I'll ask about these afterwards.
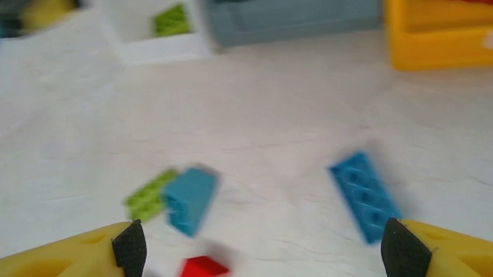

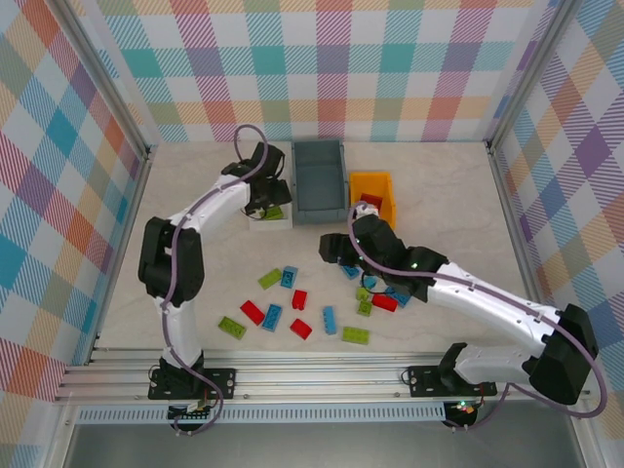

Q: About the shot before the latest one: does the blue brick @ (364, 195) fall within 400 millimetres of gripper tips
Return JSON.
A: {"value": true}
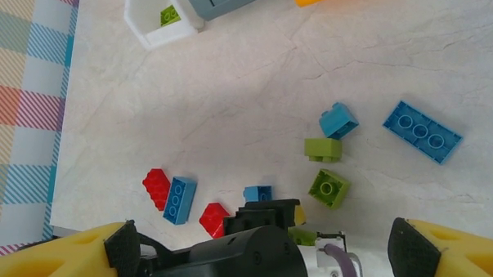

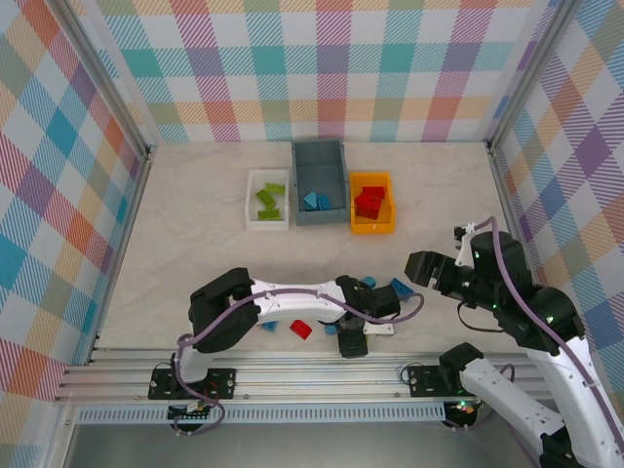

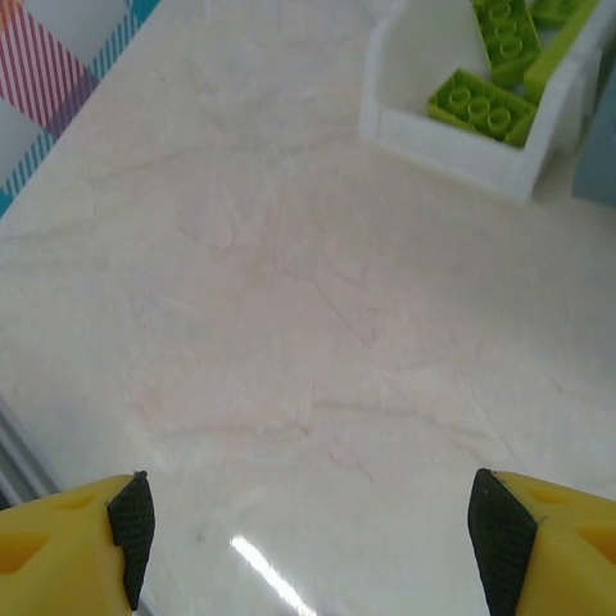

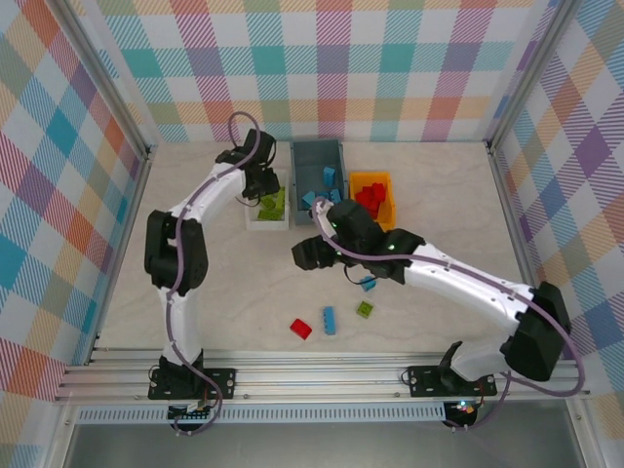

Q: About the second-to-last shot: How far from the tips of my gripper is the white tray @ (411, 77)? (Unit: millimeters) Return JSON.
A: {"value_mm": 311}
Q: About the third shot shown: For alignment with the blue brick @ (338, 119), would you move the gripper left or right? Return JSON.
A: {"value": "right"}
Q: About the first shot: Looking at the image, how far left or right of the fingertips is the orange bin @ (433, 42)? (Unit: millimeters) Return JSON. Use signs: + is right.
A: {"right_mm": 122}
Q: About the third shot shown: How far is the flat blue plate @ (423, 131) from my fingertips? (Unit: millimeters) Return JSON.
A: {"value_mm": 258}
